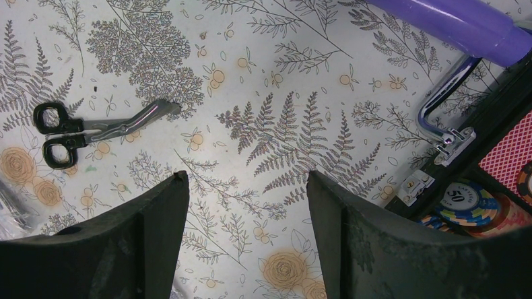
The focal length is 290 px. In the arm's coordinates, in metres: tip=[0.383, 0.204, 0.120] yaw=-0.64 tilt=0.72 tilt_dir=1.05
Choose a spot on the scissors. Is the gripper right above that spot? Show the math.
Scissors: at (112, 127)
Going straight down, the gripper lands at: (262, 140)
Error right in the image ~ -0.140 m
Error up in the image ~ 0.012 m
Image right, in the arm's axes = (cos(yaw), sin(yaw)) = (cos(-0.64), sin(-0.64)) = (0.802, -0.597)
Image up, in the arm's axes = (-sin(yaw), cos(yaw)) = (0.597, 0.802)
Move = error right * image right + error up * image up = -0.140 * (0.802, -0.597) + 0.012 * (0.597, 0.802) = (-0.105, 0.093) m
Target = tip + move = (0.383, 0.204) + (-0.105, 0.093) = (0.278, 0.297) m
Distance to move = sqrt((-0.105)**2 + 0.093**2) = 0.140 m
Lined up (within 0.02 m)? 0.140 >= 0.02, so no
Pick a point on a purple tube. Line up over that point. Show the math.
Purple tube: at (423, 1)
Going straight down, the gripper lands at: (262, 140)
Error right in the image ~ 0.113 m
Error up in the image ~ 0.104 m
Image right, in the arm's axes = (cos(yaw), sin(yaw)) = (cos(-0.64), sin(-0.64)) = (0.802, -0.597)
Image up, in the arm's axes = (-sin(yaw), cos(yaw)) = (0.597, 0.802)
Move = error right * image right + error up * image up = 0.113 * (0.802, -0.597) + 0.104 * (0.597, 0.802) = (0.153, 0.016) m
Target = tip + move = (0.383, 0.204) + (0.153, 0.016) = (0.536, 0.220) m
Distance to move = sqrt(0.153**2 + 0.016**2) = 0.154 m
Already lined up (within 0.02 m)? 0.154 >= 0.02, so no
